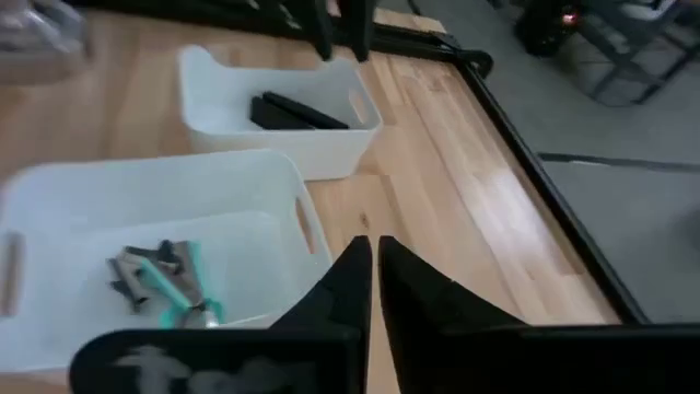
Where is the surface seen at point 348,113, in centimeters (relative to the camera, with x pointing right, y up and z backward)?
(-0.1, 9.9, -43.5)

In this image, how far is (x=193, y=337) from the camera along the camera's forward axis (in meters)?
0.034

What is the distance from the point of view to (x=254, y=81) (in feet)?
1.394

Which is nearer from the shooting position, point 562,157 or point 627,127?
point 562,157

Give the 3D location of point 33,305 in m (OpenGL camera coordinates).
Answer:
(-0.208, -0.073, -0.233)

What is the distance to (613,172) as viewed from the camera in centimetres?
225.3

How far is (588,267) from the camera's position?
0.434 metres

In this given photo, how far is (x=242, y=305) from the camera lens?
0.294 m

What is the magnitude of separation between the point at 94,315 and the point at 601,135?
3060 millimetres

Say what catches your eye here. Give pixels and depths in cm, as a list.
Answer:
- black stapler (298, 112): 41.7 cm

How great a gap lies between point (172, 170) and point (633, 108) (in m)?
3.748

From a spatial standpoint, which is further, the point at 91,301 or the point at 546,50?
the point at 546,50

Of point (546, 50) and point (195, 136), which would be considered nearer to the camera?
point (195, 136)

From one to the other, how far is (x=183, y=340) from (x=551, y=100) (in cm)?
314.2

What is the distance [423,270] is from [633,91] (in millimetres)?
4036

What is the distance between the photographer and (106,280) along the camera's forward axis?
278 millimetres

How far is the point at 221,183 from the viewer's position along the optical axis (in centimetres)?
31.0

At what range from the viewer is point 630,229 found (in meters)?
1.933
